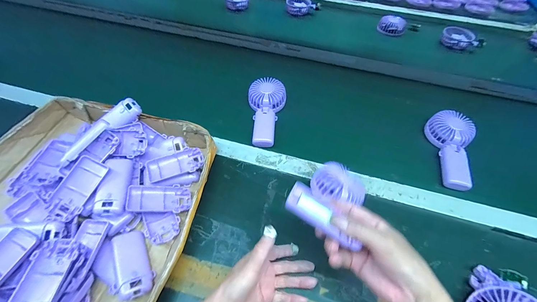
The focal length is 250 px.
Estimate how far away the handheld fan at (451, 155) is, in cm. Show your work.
Edges: (452, 110), (447, 188)
True span ~ 15.7 cm
Apparent span = sqrt((452 - 447)**2 + (188 - 110)**2) = 78 px
Depth = focal length * true span / apparent span = 250 * 15.7 / 78 = 50.3 cm
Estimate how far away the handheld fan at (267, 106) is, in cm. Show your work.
Edges: (267, 77), (267, 148)
True span ~ 15.6 cm
Apparent span = 148 - 77 = 71 px
Depth = focal length * true span / apparent span = 250 * 15.6 / 71 = 54.9 cm
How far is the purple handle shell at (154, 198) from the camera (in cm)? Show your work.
Edges: (126, 198), (191, 200)
True span ~ 10.4 cm
Apparent span = sqrt((191 - 126)**2 + (200 - 198)**2) = 65 px
Depth = focal length * true span / apparent span = 250 * 10.4 / 65 = 40.0 cm
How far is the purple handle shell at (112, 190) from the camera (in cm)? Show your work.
Edges: (120, 158), (107, 215)
True span ~ 9.1 cm
Apparent span = sqrt((120 - 107)**2 + (215 - 158)**2) = 58 px
Depth = focal length * true span / apparent span = 250 * 9.1 / 58 = 39.2 cm
